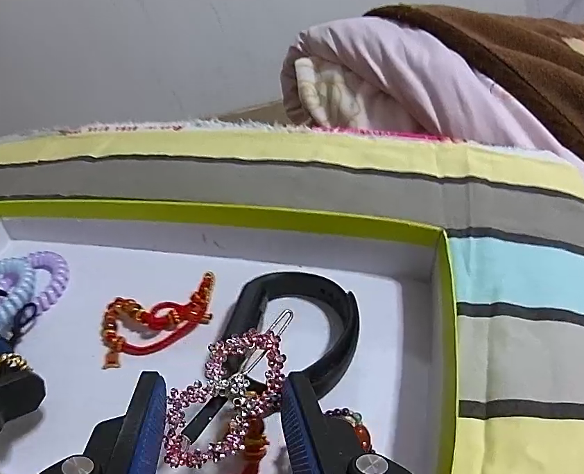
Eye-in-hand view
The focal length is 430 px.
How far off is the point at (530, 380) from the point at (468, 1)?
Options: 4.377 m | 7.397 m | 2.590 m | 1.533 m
1.533 m

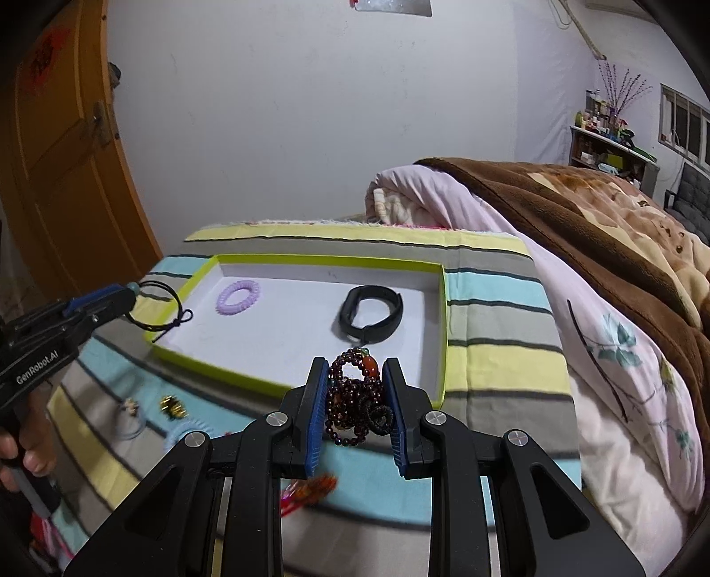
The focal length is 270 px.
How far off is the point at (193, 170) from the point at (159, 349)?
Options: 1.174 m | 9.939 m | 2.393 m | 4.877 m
1.174 m

